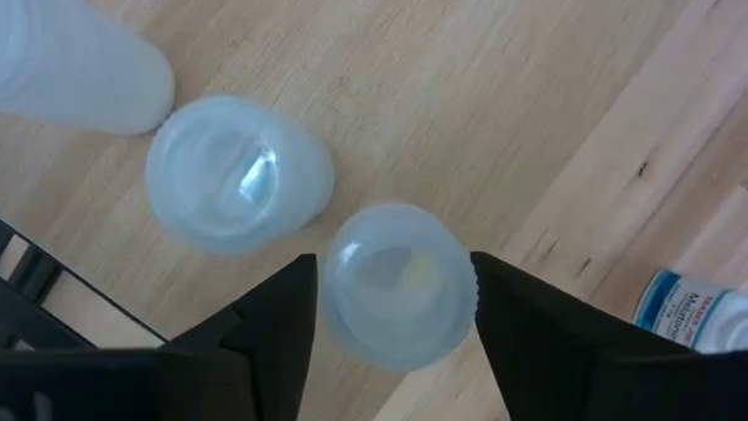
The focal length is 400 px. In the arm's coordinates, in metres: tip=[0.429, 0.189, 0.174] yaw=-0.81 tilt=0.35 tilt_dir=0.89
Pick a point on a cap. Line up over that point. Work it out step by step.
Cap: pixel (463, 286)
Where the gripper would land: (389, 257)
Gap right in the picture ≈ 0.017 m
Gap up in the picture ≈ -0.002 m
Picture right, in the arm's axes = (cos(yaw), sin(yaw)) = (cos(-0.81), sin(-0.81)) = (0.689, -0.724)
Picture up, in the arm's axes = (-sin(yaw), cos(yaw)) = (0.724, 0.689)
Move = gap right × picture right + gap up × picture up = 0.017 × (0.689, -0.724) + (-0.002) × (0.724, 0.689) = (0.010, -0.014) m
New position = tip + move = (0.429, 0.189) + (0.010, -0.014) = (0.439, 0.175) m
Distance to move = √(0.010² + (-0.014)²) = 0.017 m
Lined up before the move (within 0.02 m)? 0.017 < 0.02, so yes
